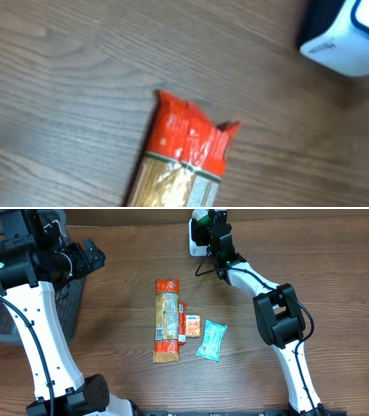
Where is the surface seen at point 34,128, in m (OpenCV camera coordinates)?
(-0.141, 0.023, 0.403)

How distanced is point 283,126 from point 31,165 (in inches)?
11.08

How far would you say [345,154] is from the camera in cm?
55.9

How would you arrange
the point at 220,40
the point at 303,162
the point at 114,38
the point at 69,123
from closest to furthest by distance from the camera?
1. the point at 69,123
2. the point at 114,38
3. the point at 220,40
4. the point at 303,162

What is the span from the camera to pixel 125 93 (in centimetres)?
44.5

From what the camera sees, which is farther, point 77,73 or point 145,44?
point 145,44

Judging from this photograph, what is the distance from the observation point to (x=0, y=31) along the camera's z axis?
0.40 metres

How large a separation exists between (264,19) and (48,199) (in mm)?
306

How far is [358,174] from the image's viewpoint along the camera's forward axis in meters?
0.56

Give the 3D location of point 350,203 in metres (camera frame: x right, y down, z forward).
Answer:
(0.188, 0.117, 0.557)

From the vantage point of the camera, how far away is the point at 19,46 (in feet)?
1.32

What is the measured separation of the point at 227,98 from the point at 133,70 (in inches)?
4.29

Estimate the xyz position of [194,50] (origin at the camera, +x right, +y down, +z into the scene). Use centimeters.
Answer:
(0.8, -5.6, 48.3)

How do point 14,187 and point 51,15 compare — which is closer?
point 14,187

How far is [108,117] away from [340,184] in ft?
0.95

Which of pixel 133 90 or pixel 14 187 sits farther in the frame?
pixel 133 90

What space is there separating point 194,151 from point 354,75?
0.24m

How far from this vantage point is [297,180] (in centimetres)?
52.7

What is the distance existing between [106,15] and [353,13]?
0.816 feet

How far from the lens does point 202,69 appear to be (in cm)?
48.6

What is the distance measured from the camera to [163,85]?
0.46m

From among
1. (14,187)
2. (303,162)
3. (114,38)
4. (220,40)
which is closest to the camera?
(14,187)

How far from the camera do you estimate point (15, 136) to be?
1.292ft
